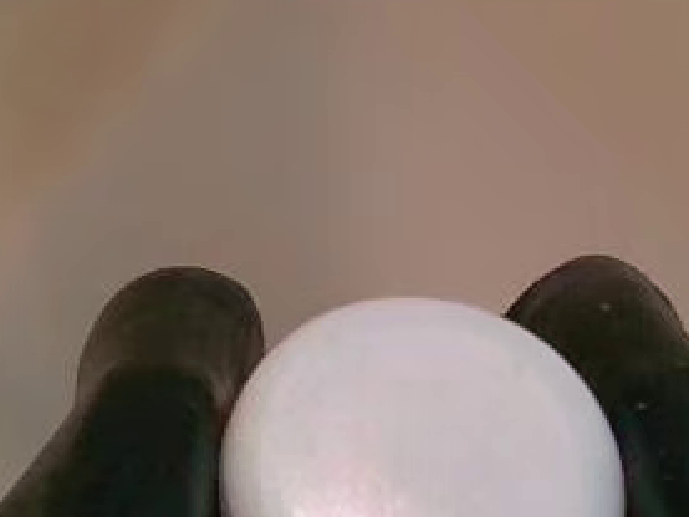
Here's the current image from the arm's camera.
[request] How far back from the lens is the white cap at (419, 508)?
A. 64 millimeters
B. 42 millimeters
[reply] A.
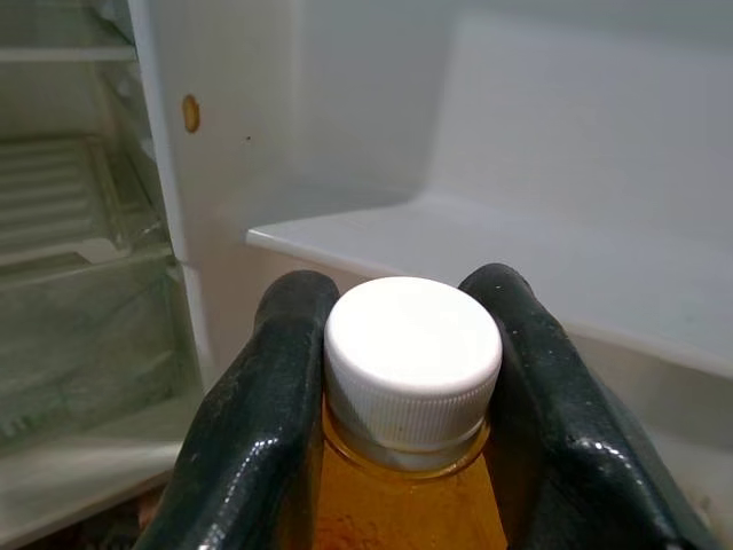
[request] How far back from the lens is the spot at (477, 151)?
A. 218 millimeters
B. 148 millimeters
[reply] A.
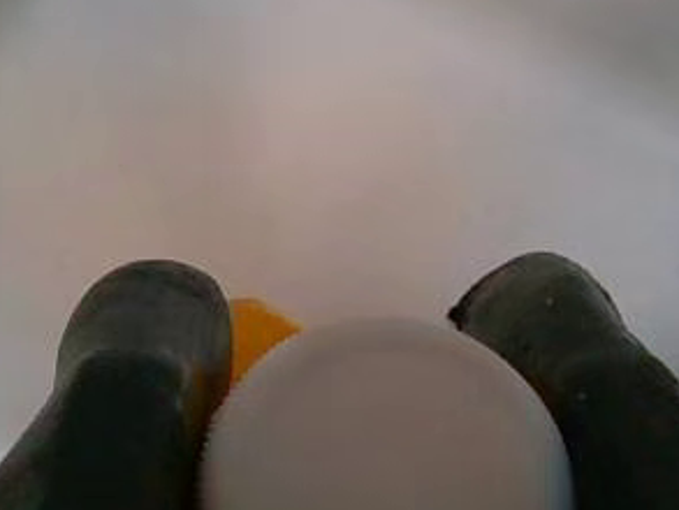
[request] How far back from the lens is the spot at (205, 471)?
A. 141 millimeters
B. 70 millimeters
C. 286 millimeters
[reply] B.
